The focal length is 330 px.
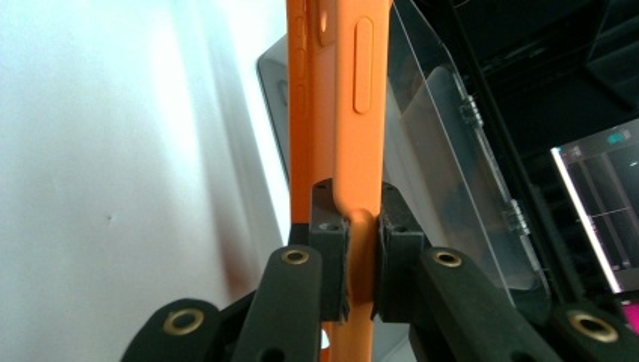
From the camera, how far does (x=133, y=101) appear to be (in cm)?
14.1

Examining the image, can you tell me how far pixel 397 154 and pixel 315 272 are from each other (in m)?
0.11

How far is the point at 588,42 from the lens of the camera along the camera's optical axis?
4.516ft

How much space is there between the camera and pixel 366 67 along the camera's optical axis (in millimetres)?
71

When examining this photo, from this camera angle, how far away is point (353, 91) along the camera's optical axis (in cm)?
7.2

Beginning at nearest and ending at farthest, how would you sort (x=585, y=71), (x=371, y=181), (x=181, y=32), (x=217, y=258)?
(x=371, y=181) < (x=217, y=258) < (x=181, y=32) < (x=585, y=71)

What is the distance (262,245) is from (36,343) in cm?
9.4

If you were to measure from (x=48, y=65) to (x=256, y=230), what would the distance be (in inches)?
4.27

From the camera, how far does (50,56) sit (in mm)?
122

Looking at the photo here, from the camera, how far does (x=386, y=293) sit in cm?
7.5

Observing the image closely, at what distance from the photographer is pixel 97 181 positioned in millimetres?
118

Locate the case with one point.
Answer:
(339, 113)

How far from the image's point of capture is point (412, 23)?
9.77 inches

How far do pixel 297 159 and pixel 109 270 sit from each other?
0.266 ft

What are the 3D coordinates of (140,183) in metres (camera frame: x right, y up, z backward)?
(-0.072, -0.001, -0.131)

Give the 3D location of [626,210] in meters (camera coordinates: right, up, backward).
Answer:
(1.180, -0.113, -1.252)

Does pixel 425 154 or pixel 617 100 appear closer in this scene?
pixel 425 154

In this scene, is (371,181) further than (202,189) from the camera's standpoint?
No
